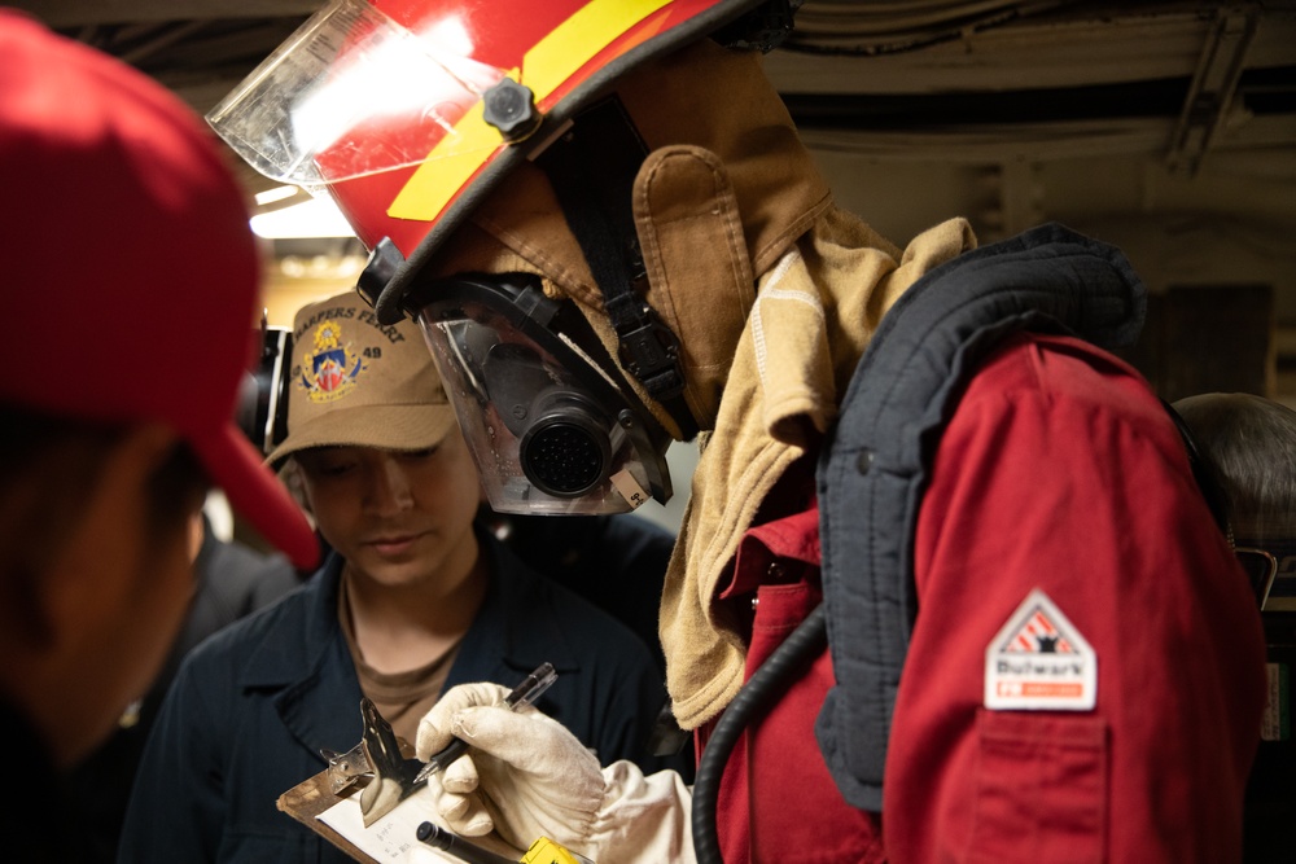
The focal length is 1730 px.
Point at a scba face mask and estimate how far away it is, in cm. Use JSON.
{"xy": [539, 400], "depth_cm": 111.5}
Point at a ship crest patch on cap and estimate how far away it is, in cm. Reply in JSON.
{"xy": [329, 365], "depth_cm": 144.6}
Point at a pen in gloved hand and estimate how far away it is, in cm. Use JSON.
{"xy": [509, 702], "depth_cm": 123.9}
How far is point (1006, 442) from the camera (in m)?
0.903
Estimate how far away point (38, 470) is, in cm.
75.7
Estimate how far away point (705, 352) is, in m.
1.080
